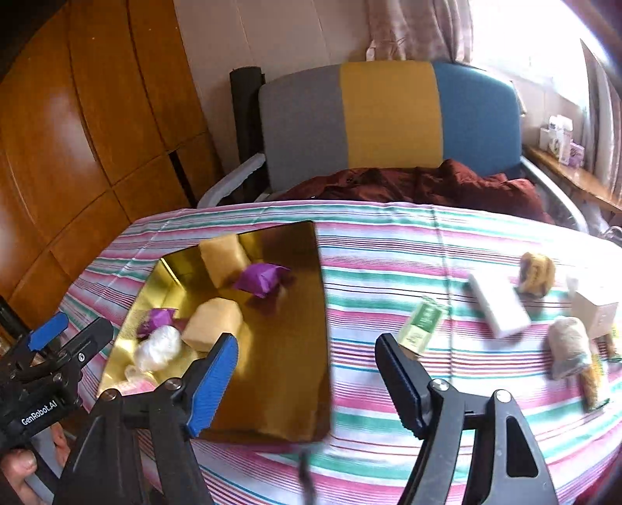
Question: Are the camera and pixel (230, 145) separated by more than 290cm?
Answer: No.

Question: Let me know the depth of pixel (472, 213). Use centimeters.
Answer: Roughly 36.8cm.

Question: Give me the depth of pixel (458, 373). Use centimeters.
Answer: Roughly 18.5cm.

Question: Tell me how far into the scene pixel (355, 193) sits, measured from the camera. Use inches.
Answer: Roughly 24.6in.

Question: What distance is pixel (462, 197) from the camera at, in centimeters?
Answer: Roughly 52.3cm.

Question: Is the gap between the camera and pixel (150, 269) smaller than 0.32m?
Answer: No.

